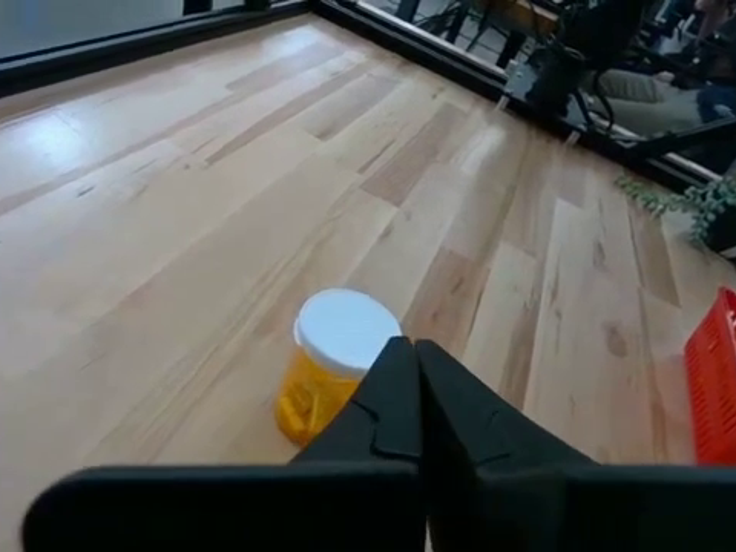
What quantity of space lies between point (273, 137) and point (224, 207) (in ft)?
0.389

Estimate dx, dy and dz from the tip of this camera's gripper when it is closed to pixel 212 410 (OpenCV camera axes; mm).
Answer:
(-84, 43, 122)

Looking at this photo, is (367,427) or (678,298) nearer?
(367,427)

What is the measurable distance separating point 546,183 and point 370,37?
0.364 metres

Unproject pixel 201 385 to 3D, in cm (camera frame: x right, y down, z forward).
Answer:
(-8.0, 5.3, 23.9)

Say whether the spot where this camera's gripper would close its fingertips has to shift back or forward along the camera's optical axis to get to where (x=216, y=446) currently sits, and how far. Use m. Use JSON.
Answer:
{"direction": "forward", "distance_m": 0.110}

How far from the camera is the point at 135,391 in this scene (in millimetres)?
226

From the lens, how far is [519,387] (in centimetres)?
30.7

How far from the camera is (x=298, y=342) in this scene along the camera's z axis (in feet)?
0.648

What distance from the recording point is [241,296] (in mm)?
288

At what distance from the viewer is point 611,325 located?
0.390m

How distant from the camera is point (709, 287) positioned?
50.0 cm

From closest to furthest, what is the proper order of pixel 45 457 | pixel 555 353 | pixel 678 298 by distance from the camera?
pixel 45 457
pixel 555 353
pixel 678 298

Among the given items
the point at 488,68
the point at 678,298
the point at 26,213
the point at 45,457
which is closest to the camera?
the point at 45,457

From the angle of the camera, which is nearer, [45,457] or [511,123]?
[45,457]

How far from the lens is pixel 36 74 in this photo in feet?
1.221

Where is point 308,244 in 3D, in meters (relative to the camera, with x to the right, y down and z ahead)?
(-0.040, -0.021, 0.343)

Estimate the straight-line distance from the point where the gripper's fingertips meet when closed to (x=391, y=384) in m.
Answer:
0.029

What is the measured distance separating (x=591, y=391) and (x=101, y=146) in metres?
0.373

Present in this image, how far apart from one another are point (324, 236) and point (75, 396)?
0.611ft

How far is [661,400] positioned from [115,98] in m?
0.468

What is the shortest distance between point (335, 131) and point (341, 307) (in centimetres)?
30.5

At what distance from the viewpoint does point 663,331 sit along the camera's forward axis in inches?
16.01

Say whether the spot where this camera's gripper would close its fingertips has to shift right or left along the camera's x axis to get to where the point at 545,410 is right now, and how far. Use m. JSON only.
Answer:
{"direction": "right", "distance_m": 0.097}

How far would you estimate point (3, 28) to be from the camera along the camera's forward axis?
7.371 ft

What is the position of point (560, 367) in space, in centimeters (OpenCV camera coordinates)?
(13.0, 6.2, 33.3)

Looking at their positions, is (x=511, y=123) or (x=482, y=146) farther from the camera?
(x=511, y=123)
